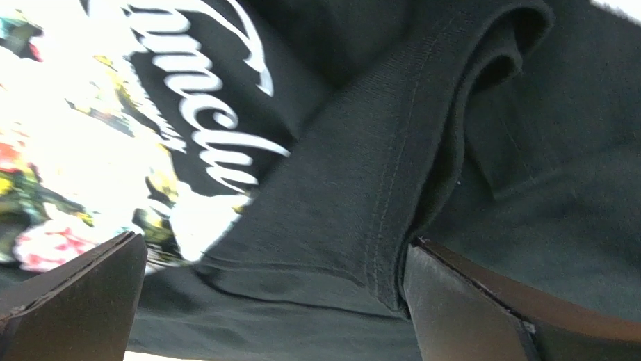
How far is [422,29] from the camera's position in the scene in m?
0.156

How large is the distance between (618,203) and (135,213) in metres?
0.226

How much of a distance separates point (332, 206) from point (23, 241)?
0.220m

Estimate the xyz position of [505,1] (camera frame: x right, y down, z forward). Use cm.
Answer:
(5.3, -5.2, 13.7)

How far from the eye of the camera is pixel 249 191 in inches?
7.96

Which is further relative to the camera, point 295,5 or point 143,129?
point 143,129

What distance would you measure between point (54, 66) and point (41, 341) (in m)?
0.176

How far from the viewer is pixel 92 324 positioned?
10.3cm

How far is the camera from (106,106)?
215 mm

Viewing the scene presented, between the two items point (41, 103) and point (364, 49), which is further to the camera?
point (41, 103)

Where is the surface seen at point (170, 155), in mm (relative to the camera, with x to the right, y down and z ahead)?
(-73, -12, 210)

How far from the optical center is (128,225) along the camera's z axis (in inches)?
10.11

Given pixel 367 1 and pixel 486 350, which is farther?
pixel 367 1

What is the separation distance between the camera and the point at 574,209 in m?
0.168

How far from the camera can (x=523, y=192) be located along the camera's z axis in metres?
0.172

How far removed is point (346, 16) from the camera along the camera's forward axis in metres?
0.167

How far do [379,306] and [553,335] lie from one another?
0.138 metres
